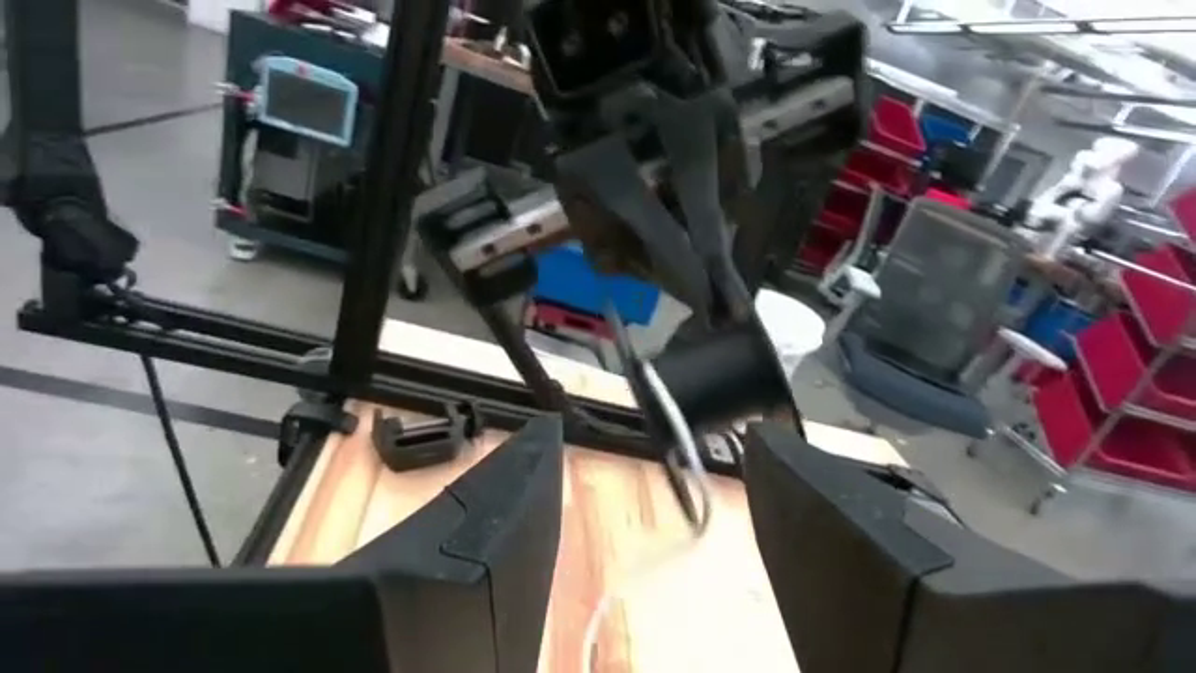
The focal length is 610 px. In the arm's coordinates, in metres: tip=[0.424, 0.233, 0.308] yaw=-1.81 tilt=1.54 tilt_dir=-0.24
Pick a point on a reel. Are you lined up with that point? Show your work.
Reel: pixel (720, 374)
Where the gripper would land if it went straight down: below the picture
Gap right in the picture: about 0.019 m
Gap up in the picture: about 0.040 m
Picture right, in the arm's axes = (cos(yaw), sin(yaw)) = (cos(-1.81), sin(-1.81)) = (-0.237, -0.972)
Picture up, in the arm's axes = (-sin(yaw), cos(yaw)) = (0.972, -0.237)
Move = gap right * picture right + gap up * picture up = 0.019 * (-0.237, -0.972) + 0.040 * (0.972, -0.237) = (0.034, -0.028) m
New position = tip + move = (0.424, 0.233) + (0.034, -0.028) = (0.458, 0.205) m
Length of the move = sqrt(0.034^2 + (-0.028)^2) = 0.044 m
Lined up (within 0.02 m)? 0.044 >= 0.02, so no
